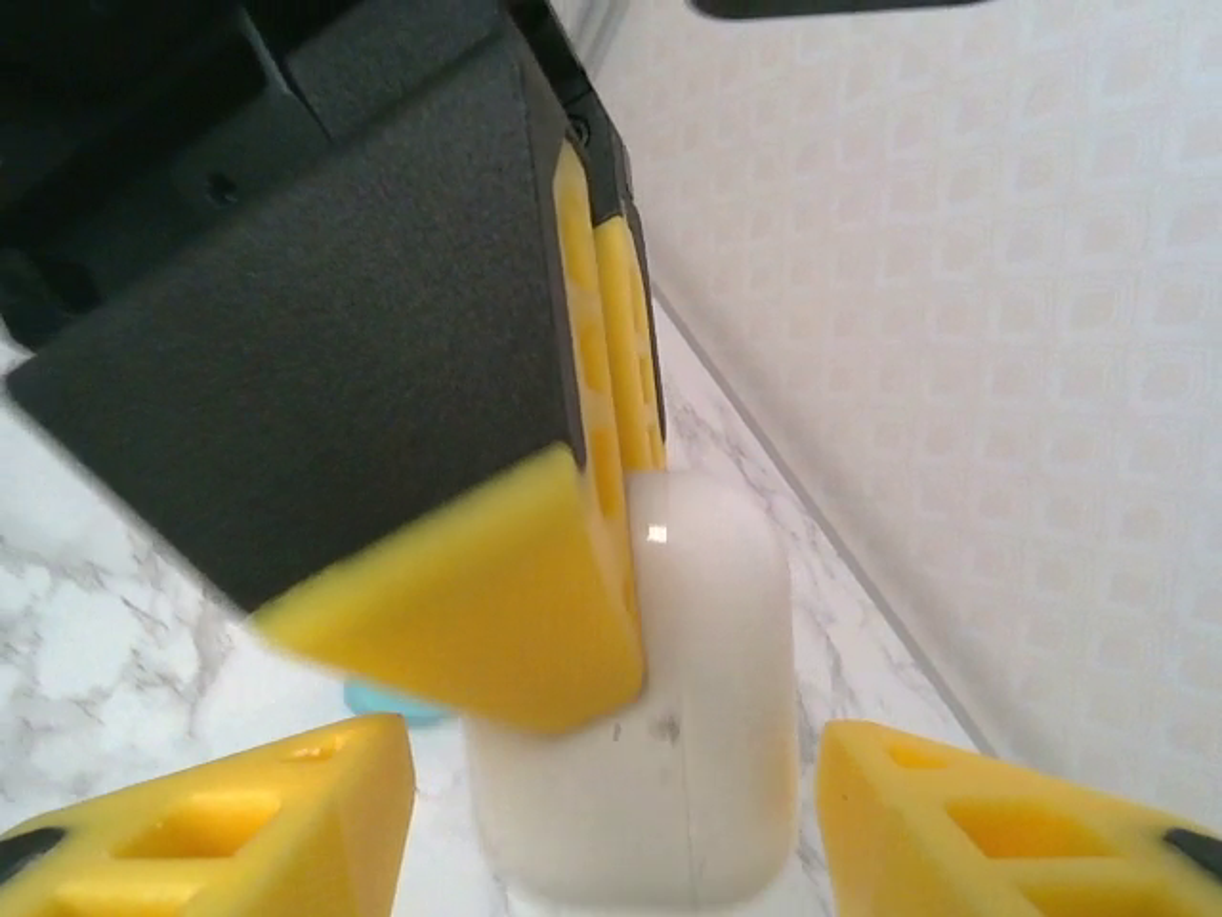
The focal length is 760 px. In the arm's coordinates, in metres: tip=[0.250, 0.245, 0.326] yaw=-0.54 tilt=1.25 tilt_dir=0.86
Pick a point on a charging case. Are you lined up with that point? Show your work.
Charging case: pixel (659, 807)
Where the gripper would land if it went straight down: (614, 750)
Offset right in the image ≈ 0.008 m
Offset up in the image ≈ -0.005 m
Image right, in the arm's axes = (cos(yaw), sin(yaw)) = (cos(-0.54), sin(-0.54)) = (0.858, -0.514)
Image up, in the arm's axes = (-sin(yaw), cos(yaw)) = (0.514, 0.858)
Move = offset right × image right + offset up × image up = 0.008 × (0.858, -0.514) + (-0.005) × (0.514, 0.858) = (0.004, -0.008) m
Target = tip + move = (0.250, 0.245) + (0.004, -0.008) = (0.254, 0.237) m
Length of the move = √(0.004² + (-0.008)²) = 0.009 m
Lined up (within 0.02 m)? 0.009 < 0.02, so yes
